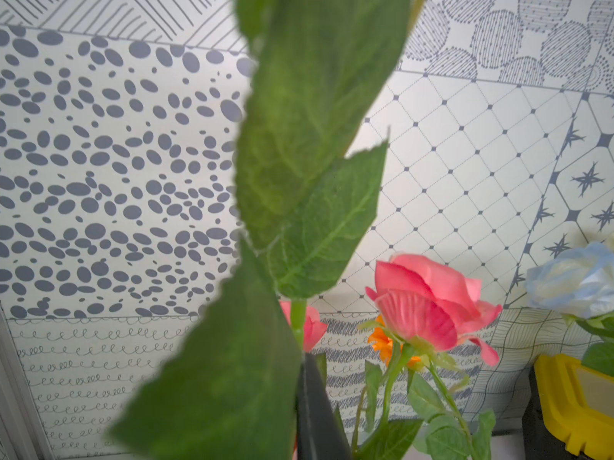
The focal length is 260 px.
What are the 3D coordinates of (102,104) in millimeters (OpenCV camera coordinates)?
(-232, -134, 274)

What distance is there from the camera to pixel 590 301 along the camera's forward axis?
245 mm

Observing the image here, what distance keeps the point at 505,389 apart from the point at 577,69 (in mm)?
562

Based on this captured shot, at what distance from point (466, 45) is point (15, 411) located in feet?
2.57

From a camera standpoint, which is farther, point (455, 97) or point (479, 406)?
point (479, 406)

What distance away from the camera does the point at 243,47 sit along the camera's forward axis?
28.5 centimetres

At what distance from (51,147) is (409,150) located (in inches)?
17.51

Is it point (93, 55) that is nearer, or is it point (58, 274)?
point (93, 55)

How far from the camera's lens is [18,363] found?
0.36 m

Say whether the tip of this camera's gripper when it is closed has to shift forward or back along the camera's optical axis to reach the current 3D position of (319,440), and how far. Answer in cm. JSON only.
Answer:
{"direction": "back", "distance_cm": 3.6}

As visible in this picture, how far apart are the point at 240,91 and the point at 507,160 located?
39.1 centimetres

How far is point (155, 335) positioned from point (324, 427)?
16.29 inches

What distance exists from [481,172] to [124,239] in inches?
20.09

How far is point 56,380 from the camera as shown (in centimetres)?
38.0

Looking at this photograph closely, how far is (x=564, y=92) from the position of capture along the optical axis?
0.38 meters

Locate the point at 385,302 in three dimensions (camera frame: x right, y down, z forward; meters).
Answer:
(0.050, 0.044, 0.172)

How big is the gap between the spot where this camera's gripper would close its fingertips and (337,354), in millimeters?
404

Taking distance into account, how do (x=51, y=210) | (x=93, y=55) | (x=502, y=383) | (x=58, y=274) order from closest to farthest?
(x=93, y=55) → (x=51, y=210) → (x=58, y=274) → (x=502, y=383)

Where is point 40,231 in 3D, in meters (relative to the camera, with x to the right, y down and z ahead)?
(-0.339, 0.002, 0.305)

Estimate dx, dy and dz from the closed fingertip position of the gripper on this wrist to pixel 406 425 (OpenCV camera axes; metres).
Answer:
(0.066, 0.063, 0.069)

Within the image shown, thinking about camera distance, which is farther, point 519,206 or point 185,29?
point 519,206

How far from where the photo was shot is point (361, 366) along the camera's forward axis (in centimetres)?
48.4

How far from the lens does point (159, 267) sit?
1.153ft

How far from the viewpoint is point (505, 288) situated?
1.590ft

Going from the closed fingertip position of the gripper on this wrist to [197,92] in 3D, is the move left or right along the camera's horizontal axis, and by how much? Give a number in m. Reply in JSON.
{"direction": "left", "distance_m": 0.122}

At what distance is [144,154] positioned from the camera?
0.984 ft

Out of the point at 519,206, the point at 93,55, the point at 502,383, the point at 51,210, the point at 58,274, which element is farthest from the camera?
the point at 502,383
